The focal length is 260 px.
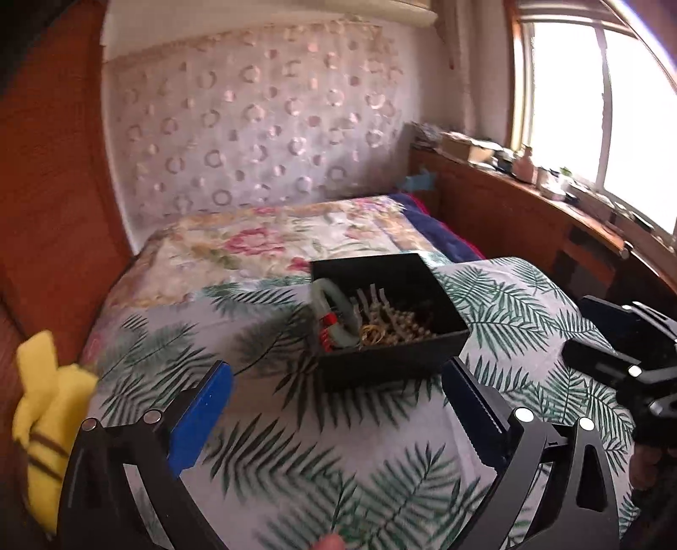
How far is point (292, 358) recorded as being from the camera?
246 mm

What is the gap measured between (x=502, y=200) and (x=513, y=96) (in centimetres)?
91.7

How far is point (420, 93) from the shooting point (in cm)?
167.3

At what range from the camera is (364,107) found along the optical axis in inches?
65.23

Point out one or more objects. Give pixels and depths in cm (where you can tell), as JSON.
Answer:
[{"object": "pale green jade bangle", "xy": [336, 307]}, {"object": "blown-out window", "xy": [593, 106]}, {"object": "palm-leaf print bedspread", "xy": [262, 440], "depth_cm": 17.7}]

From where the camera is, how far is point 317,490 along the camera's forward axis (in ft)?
0.48

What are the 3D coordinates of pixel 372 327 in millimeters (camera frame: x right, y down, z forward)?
(34, 39, 257)

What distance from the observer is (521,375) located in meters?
0.21

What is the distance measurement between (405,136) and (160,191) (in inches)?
80.56

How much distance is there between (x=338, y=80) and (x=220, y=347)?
2.03m

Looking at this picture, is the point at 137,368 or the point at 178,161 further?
the point at 178,161

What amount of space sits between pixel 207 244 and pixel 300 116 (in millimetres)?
1261

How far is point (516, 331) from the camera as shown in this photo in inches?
10.33

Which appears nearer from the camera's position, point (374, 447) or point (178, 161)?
point (374, 447)

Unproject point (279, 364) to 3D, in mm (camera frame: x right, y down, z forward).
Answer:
(-56, 74, 240)

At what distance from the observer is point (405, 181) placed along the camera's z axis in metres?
1.71

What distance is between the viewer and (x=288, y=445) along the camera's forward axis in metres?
0.17

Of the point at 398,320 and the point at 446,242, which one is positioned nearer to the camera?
the point at 398,320
